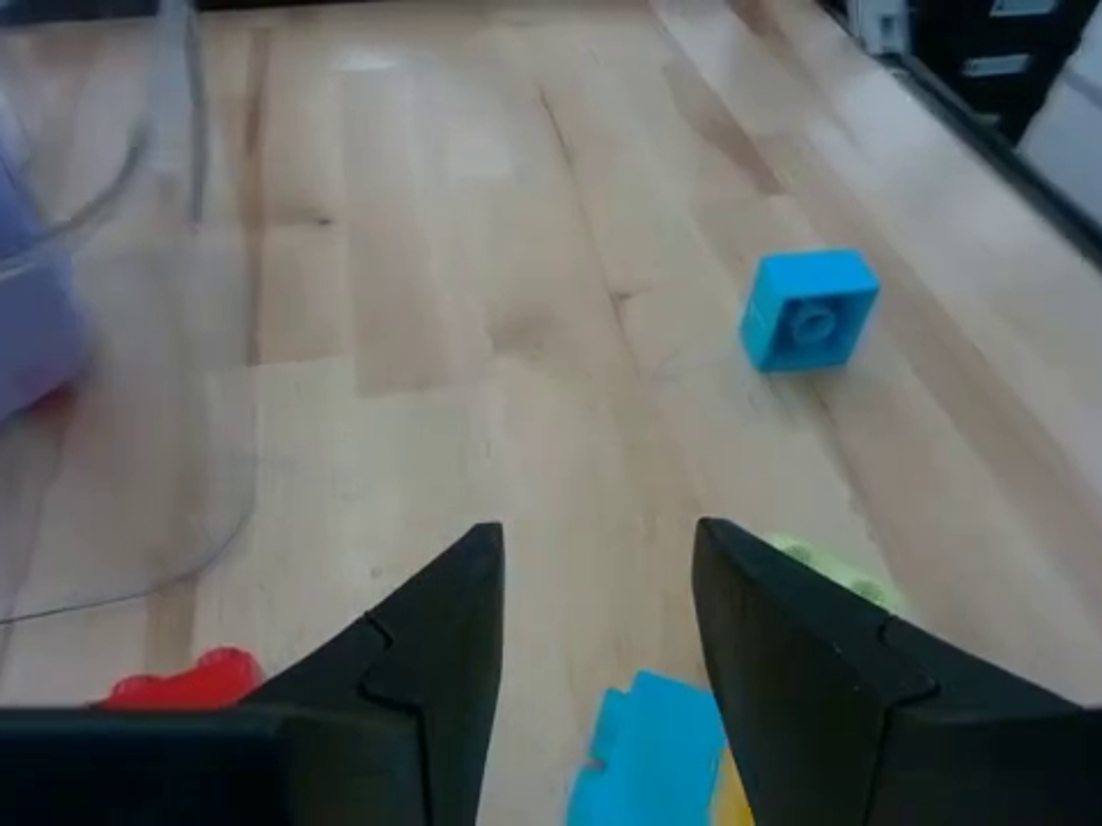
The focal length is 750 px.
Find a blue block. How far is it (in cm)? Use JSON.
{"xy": [650, 739], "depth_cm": 13.7}
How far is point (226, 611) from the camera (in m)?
0.184
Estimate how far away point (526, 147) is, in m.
0.322
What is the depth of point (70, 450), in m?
0.214
